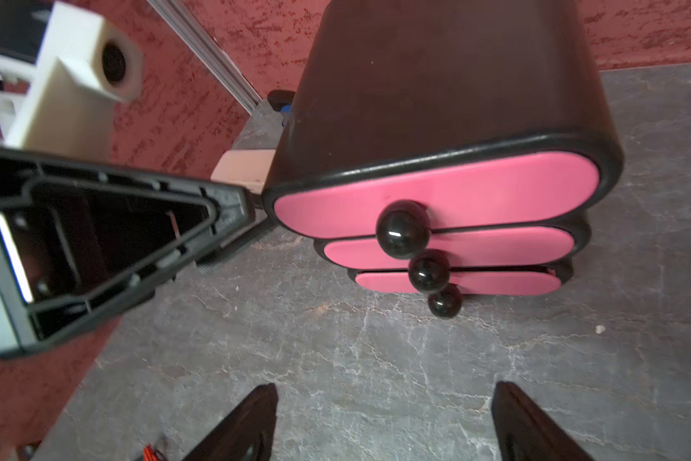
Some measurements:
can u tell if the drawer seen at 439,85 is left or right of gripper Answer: right
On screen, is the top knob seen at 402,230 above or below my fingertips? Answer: Above
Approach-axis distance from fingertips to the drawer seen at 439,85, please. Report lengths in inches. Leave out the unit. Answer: 4
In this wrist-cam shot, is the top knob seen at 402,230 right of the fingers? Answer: Yes
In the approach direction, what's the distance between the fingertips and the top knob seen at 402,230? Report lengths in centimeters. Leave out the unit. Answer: 7
